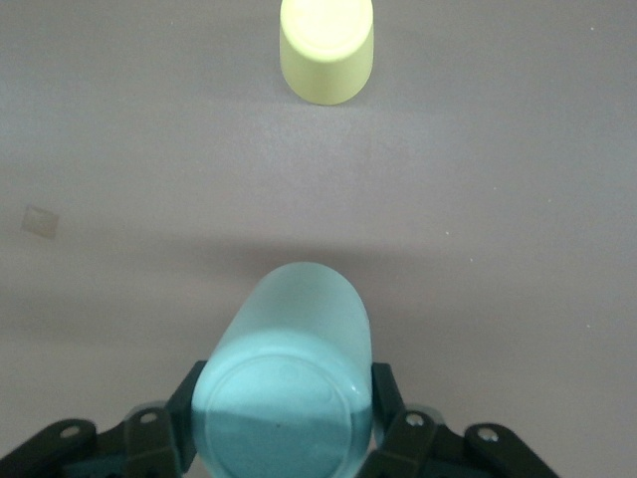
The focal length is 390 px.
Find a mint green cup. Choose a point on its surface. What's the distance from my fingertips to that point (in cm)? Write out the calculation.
Where the fingertips would meet: pixel (295, 380), depth ≈ 16.4 cm
Mint green cup: pixel (282, 398), depth ≈ 11.7 cm
Forward = object depth - fingertip depth = 11.7 - 16.4 = -4.7 cm
Right of the fingertips ≈ -0.1 cm
Down from the fingertips ≈ -1.2 cm
Total distance = √(forward² + right² + down²) = √((-4.7)² + (-0.1)² + (-1.2)²) = 4.9 cm
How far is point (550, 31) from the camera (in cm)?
30.9
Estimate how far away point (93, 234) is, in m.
0.334
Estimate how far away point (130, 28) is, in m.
0.312
